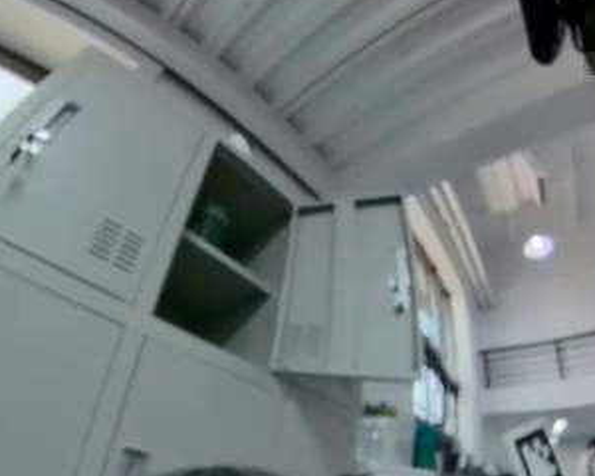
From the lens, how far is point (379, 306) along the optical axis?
55.1 cm

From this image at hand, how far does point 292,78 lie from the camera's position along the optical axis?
159.7cm

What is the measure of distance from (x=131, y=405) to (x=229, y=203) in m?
0.562

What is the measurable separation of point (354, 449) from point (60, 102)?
3.018ft

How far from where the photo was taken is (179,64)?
4.319 ft

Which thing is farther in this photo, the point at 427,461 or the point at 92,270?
the point at 427,461

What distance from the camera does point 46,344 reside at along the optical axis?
0.238m

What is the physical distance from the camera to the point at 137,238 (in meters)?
0.393

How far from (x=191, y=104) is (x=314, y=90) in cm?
63.4

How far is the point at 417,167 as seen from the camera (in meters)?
1.642

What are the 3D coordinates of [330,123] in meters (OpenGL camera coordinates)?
(0.199, 0.649, -1.789)

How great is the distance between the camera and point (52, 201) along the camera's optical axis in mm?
313

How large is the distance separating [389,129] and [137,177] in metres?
1.625

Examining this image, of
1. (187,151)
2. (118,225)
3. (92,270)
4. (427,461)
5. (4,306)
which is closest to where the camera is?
(4,306)

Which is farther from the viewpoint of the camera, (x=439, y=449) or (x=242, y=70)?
(x=439, y=449)

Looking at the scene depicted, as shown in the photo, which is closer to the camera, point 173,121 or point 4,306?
point 4,306

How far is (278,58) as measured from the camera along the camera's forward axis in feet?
4.957

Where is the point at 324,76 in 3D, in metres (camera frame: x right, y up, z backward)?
(0.164, 0.830, -1.576)

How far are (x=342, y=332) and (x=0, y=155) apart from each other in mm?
593

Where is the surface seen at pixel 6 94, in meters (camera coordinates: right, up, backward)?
(-1.195, 0.759, -0.938)

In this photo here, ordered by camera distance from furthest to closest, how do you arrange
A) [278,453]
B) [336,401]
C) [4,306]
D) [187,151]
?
[336,401]
[187,151]
[278,453]
[4,306]

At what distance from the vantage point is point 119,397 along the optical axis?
0.277 metres

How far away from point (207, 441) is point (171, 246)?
0.302 m
